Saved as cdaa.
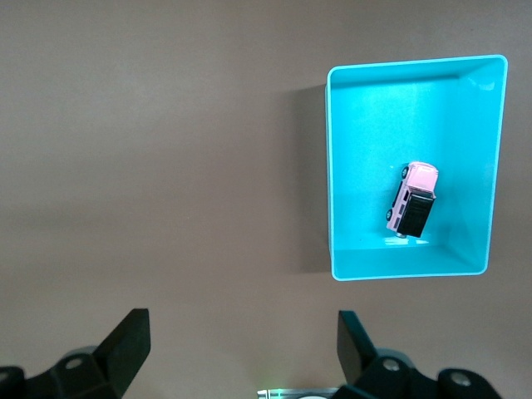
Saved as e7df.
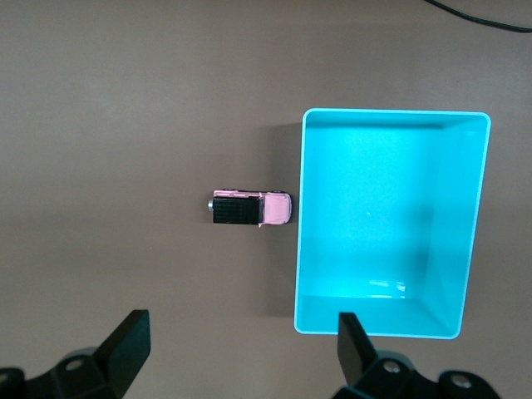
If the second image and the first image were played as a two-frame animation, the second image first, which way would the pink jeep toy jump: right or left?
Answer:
right
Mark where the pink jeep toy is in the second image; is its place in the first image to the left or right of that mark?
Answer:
right
